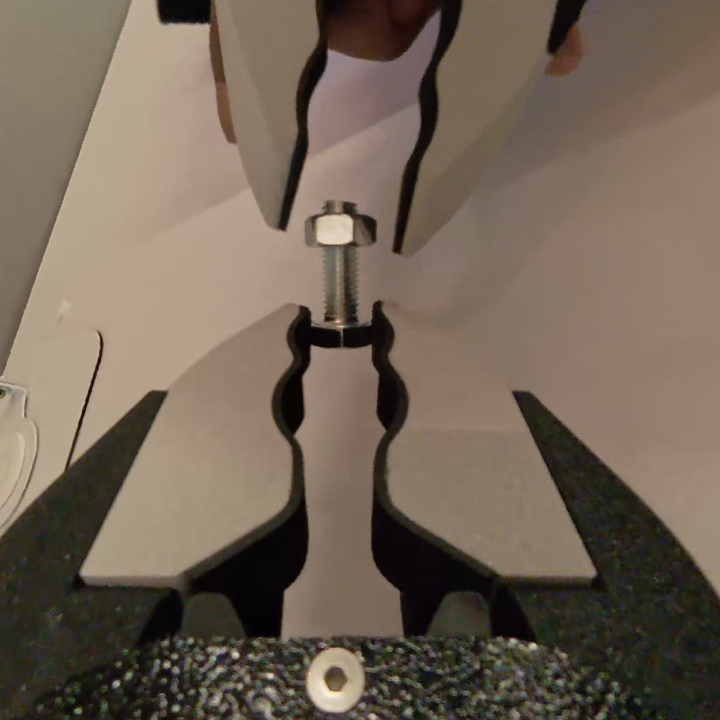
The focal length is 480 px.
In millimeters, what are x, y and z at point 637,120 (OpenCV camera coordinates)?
(95, -83, 170)

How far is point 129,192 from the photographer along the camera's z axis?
1.391ft

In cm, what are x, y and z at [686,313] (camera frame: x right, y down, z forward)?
(9.2, -1.3, 14.2)

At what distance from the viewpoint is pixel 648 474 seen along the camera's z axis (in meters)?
0.134

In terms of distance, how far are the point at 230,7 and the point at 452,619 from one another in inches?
4.78

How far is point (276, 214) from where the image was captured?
0.118 metres

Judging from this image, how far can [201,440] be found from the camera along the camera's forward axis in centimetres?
8.4

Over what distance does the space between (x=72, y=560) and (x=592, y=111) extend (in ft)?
0.679

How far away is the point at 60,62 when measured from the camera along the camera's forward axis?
56.7 centimetres

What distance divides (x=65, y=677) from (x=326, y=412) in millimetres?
155

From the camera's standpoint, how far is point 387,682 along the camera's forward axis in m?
0.051

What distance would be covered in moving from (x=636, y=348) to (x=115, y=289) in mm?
360

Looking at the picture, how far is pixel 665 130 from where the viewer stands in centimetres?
16.3

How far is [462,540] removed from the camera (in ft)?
0.227

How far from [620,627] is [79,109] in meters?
0.725

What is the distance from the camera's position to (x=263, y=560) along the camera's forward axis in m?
0.069

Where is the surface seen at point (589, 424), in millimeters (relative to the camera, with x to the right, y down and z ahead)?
(67, 19, 146)
